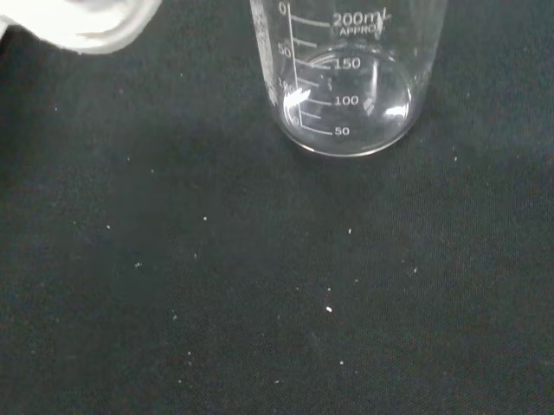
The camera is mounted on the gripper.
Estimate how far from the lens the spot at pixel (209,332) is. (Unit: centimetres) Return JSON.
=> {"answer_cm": 18.3}
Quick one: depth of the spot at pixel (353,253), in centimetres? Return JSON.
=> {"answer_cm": 19.2}
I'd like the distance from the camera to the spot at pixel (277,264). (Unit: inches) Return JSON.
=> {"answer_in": 7.6}
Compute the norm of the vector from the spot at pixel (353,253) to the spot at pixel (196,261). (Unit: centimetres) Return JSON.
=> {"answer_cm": 5.8}
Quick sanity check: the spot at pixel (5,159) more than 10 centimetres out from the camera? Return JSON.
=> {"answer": true}
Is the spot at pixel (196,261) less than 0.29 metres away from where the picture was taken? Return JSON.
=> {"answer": true}
